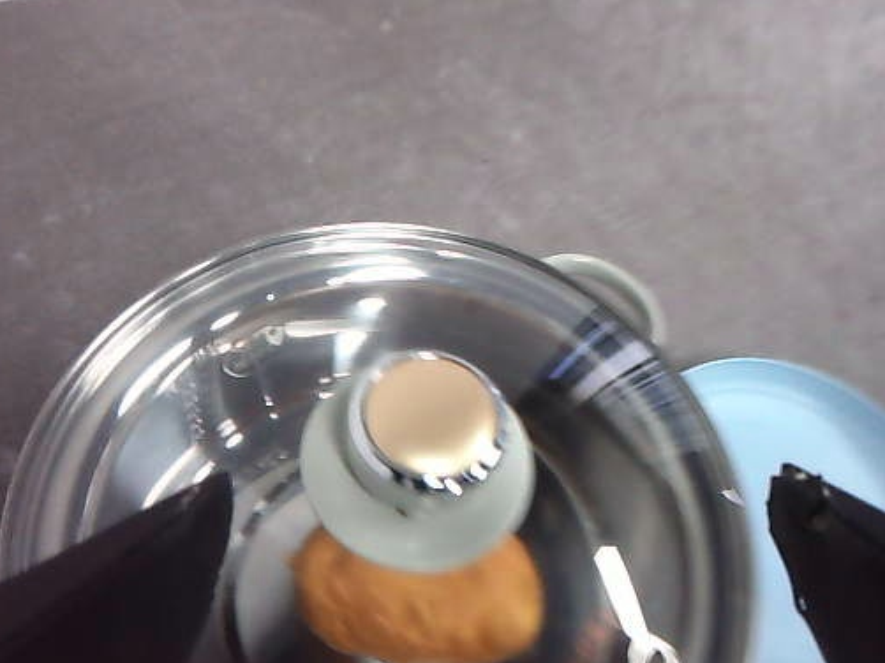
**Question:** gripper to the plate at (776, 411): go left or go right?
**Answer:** right

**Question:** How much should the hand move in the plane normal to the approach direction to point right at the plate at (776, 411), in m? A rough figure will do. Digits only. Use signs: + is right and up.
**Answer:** (0.17, -0.15)

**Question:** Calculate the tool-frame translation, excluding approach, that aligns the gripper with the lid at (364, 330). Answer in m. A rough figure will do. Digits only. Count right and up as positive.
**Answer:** (-0.06, -0.05)

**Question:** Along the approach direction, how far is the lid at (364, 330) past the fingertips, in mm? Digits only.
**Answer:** 205

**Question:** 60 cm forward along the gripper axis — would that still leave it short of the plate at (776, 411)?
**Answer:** no

